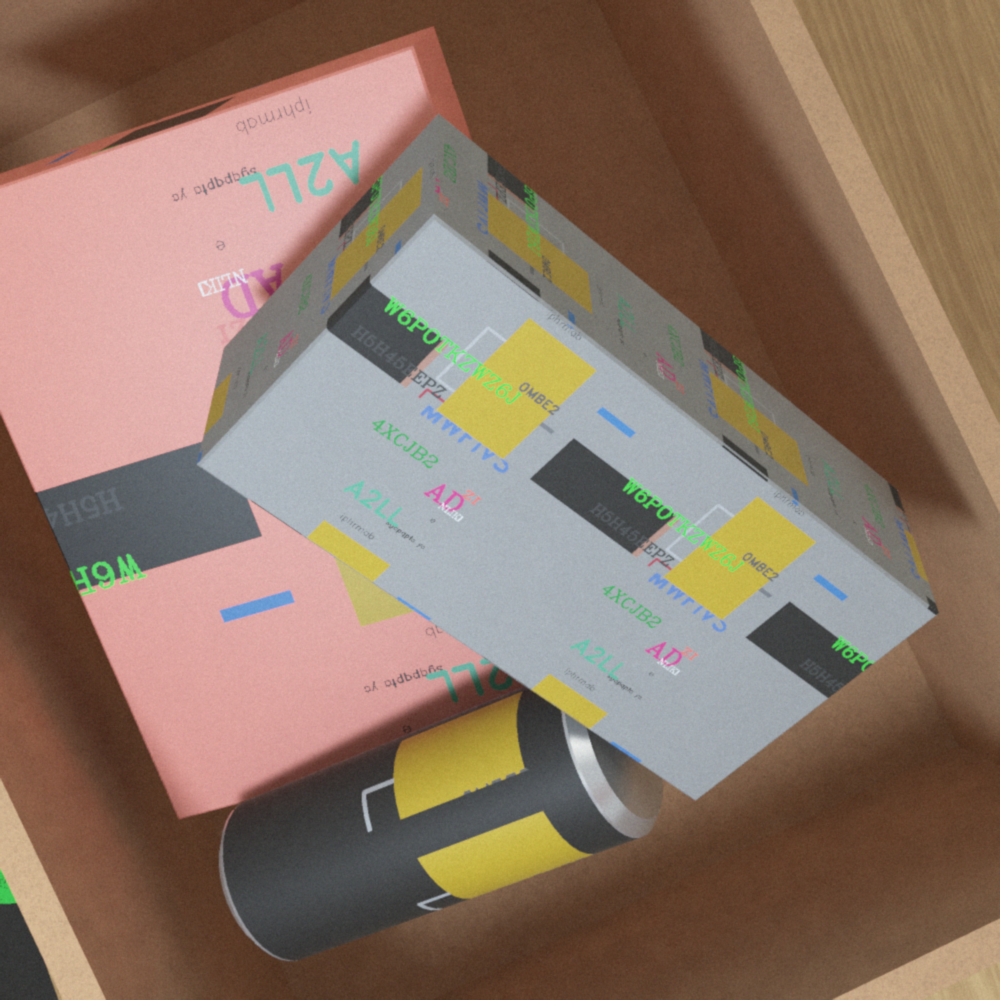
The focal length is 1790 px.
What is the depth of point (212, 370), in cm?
52.9
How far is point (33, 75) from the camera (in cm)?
65.3
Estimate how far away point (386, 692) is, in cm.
56.2
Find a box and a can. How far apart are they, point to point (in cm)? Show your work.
Box: pixel (562, 470), depth ≈ 44.7 cm
Can: pixel (428, 824), depth ≈ 51.7 cm
Difference across the image ≈ 10.8 cm
Depth difference = 51.7 − 44.7 = 7.0 cm
Straight-line distance = √(difference across the image² + depth difference²) = √(10.8² + 7.0²) = 12.9 cm
